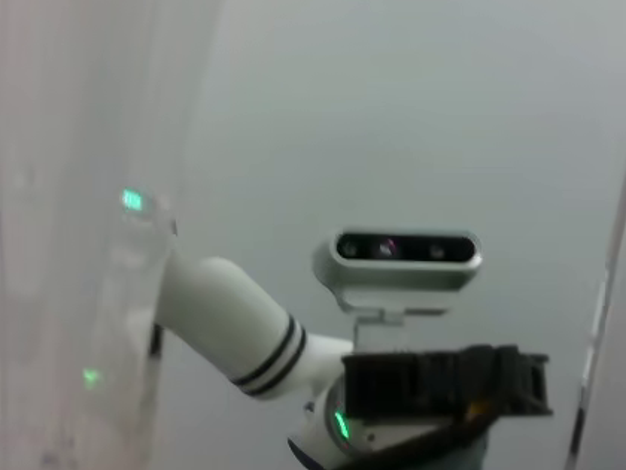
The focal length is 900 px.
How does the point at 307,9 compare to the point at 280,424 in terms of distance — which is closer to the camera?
the point at 307,9

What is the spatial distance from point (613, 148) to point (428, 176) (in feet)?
0.510

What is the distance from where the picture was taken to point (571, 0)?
28.55 inches

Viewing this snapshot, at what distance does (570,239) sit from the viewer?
0.755 meters

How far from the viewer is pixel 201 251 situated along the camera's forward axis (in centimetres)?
80.8

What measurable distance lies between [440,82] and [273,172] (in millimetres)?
161

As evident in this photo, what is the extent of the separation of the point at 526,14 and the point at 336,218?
0.232 meters

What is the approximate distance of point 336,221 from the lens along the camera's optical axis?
2.560 ft

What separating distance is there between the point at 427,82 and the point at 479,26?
0.204ft

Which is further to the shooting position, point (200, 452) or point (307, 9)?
point (200, 452)

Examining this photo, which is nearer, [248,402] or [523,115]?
[523,115]

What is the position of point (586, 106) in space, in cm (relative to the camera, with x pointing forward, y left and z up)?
(73.7, -22.7, 10.6)

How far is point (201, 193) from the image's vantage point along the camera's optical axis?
0.794 m

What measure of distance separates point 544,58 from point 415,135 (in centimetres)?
12.3

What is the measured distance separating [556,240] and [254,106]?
0.282 metres

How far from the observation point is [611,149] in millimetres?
740

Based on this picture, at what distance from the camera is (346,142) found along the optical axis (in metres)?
0.766

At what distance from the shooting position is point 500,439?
79.2cm

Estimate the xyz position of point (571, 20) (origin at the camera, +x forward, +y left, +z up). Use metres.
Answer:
(0.728, -0.211, 0.175)

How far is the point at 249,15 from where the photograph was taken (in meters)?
0.760

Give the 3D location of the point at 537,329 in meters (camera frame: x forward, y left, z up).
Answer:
(0.771, -0.194, -0.082)
